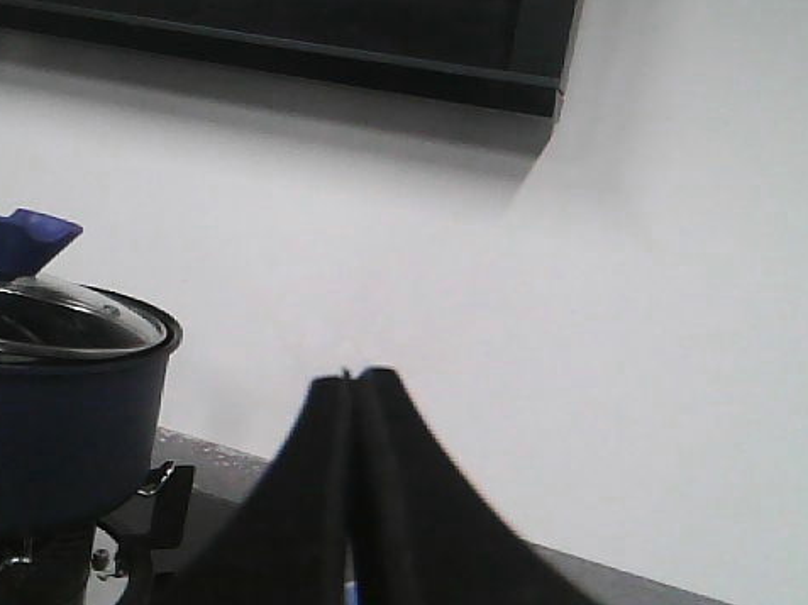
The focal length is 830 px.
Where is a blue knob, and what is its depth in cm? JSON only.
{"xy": [17, 243], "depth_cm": 41.2}
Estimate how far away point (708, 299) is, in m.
0.57
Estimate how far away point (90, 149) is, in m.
0.73
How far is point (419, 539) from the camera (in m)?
0.07
